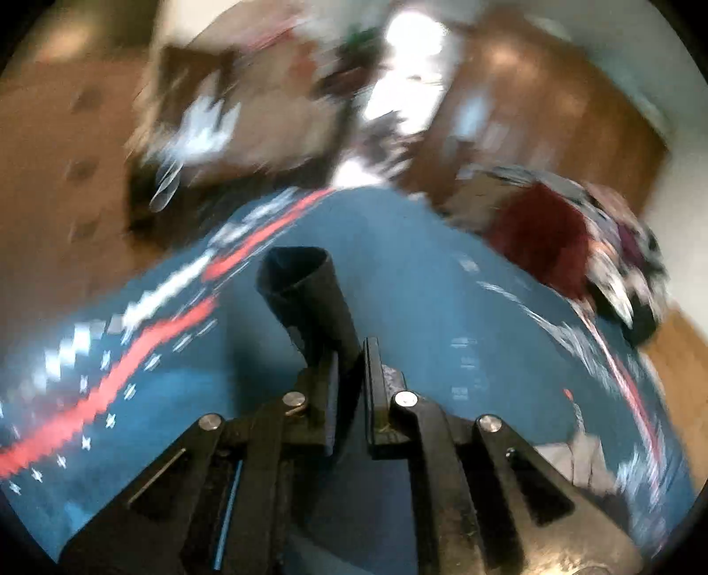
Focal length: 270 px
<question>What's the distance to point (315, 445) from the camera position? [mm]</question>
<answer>64 mm.</answer>
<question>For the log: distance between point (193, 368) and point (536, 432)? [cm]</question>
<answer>47.8 cm.</answer>
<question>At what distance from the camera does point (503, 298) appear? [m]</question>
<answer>0.678 m.</answer>
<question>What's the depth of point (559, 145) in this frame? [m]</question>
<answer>1.172 m.</answer>
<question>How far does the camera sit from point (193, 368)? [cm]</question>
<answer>19.2 cm.</answer>
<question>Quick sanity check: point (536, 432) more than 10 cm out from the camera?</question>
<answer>Yes.</answer>
